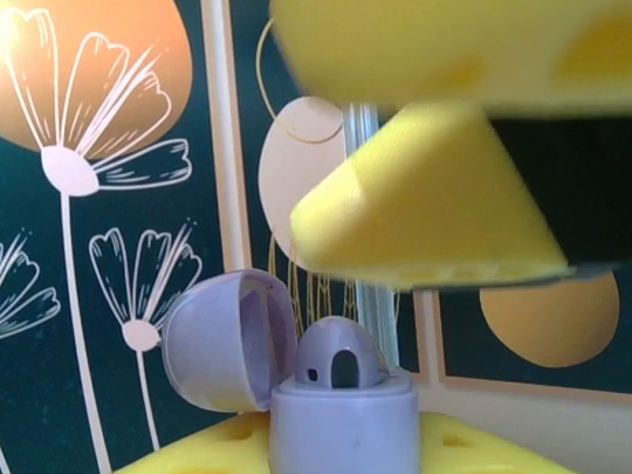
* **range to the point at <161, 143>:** 58.2 cm
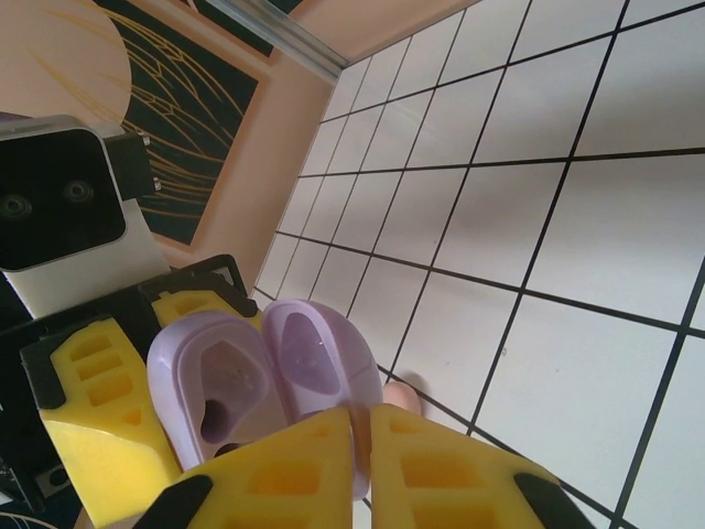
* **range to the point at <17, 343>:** 14.0 cm
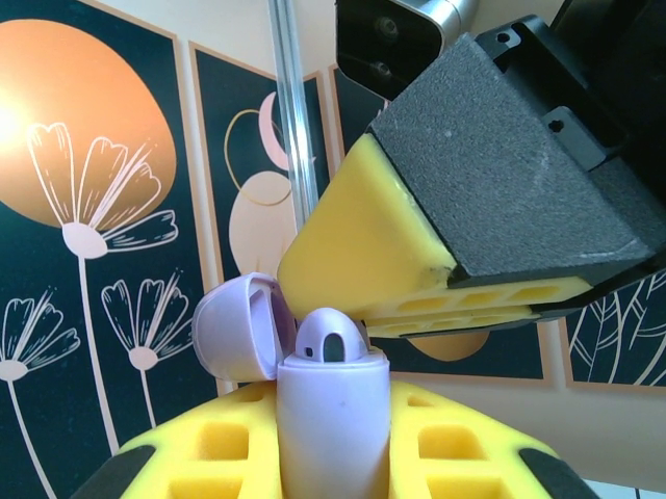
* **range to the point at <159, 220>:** 59.6 cm
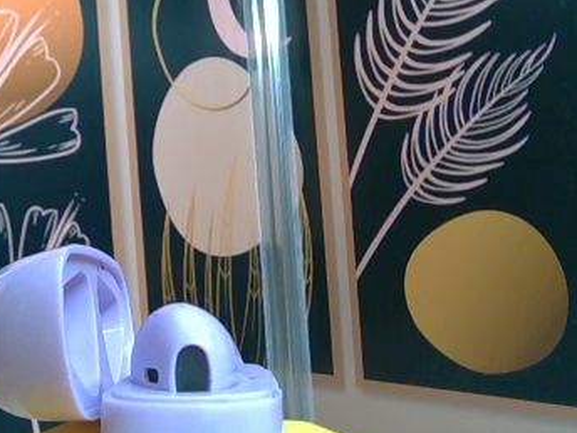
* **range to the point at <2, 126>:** 58.4 cm
